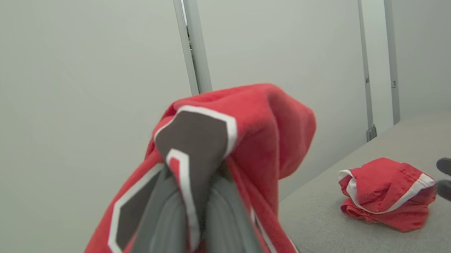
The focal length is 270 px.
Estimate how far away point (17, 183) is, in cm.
52.7
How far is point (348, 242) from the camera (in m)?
0.460
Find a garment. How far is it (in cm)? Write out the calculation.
Location: (388, 189)
Edges: (377, 222), (393, 161)
Span in the image = sqrt((393 - 377)**2 + (222 - 161)**2) = 63 px
Real span ~ 11.1 cm
Depth = focal length * real span / span in the image = 270 * 11.1 / 63 = 47.6 cm
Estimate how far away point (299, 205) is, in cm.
60.2
